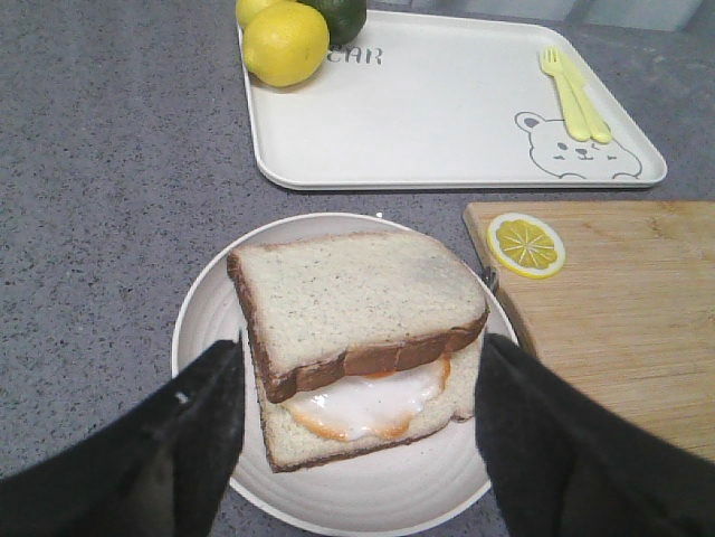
between point (295, 352) and point (3, 135) which is further from camera
Return JSON.
Answer: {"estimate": "point (3, 135)"}
Straight-line distance, point (134, 69) to point (120, 424)? Answer in centimeters. Return JSON.
Answer: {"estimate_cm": 46.1}
For this image, determine the depth of point (129, 255). Answer in centimeters. Return JSON.
Answer: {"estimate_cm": 35.0}
Point (179, 256) nearer to the lens than point (20, 69)? Return JSON.
Answer: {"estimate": true}
Need to know the nearer one: point (134, 69) or point (120, 424). Return JSON.
Answer: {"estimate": "point (120, 424)"}
Roughly how far is point (3, 135) from point (179, 256) in the actual scene? Answer in centimeters. Return JSON.
Answer: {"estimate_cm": 16.8}
Could you work out the distance between point (20, 69) and point (295, 352)? Answer in centimeters. Return JSON.
Answer: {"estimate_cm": 35.9}
